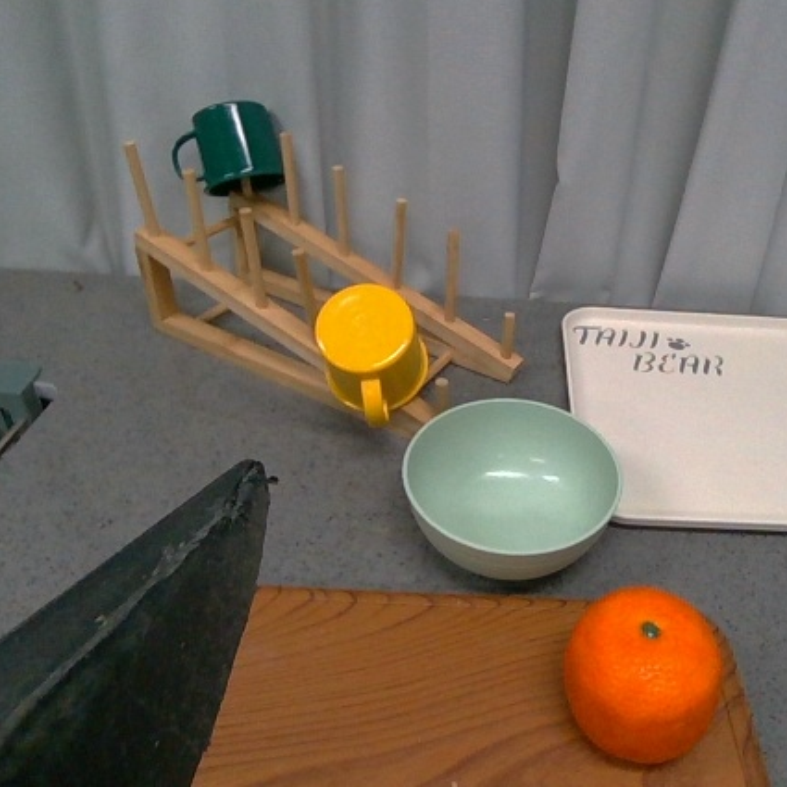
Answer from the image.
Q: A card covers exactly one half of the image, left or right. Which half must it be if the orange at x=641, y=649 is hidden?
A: right
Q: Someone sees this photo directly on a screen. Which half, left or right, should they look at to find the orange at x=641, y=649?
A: right
